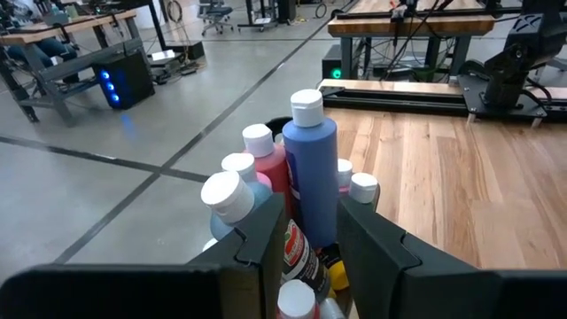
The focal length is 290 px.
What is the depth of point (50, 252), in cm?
149.7
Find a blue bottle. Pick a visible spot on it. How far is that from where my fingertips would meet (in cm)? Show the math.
Where the fingertips would meet: pixel (311, 212), depth: about 11.0 cm
Blue bottle: pixel (310, 132), depth: about 24.8 cm
Ahead = object depth - fingertip depth = 24.8 - 11.0 = 13.8 cm
Right of the fingertips: about 1.2 cm
Down from the fingertips: about -4.4 cm
Straight-line distance = sqrt(ahead^2 + right^2 + down^2) = sqrt(13.8^2 + 1.2^2 + (-4.4)^2) = 14.5 cm
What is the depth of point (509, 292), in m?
0.04
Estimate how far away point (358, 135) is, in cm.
56.9
